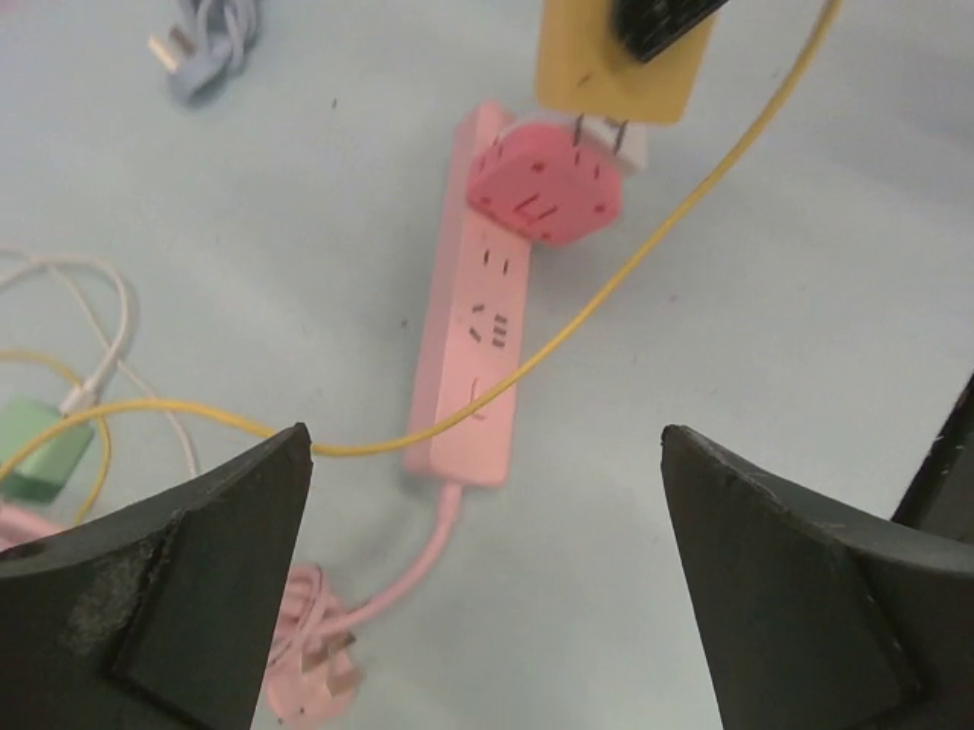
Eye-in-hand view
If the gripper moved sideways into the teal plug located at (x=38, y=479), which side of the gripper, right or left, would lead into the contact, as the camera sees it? Left
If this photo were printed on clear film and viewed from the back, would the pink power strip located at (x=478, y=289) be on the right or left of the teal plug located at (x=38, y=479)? Left
